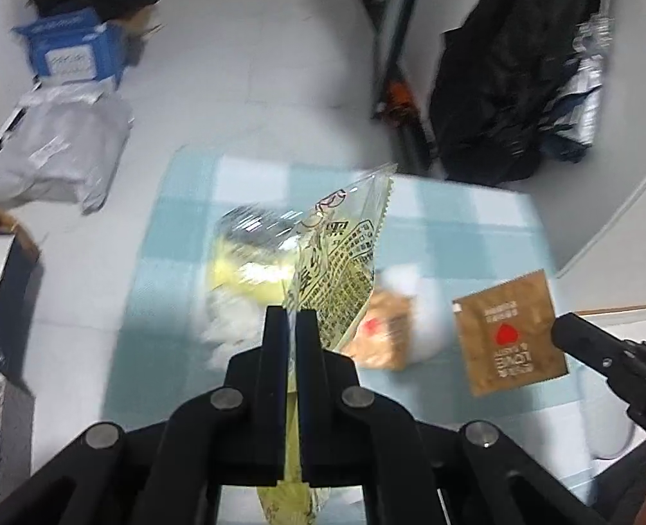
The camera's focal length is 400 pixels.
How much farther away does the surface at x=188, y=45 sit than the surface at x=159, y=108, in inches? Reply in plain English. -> 8.7 inches farther.
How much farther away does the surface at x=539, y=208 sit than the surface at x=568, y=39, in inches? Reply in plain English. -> 8.4 inches farther.
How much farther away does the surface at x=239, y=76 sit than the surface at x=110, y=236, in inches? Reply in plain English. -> 15.8 inches farther.
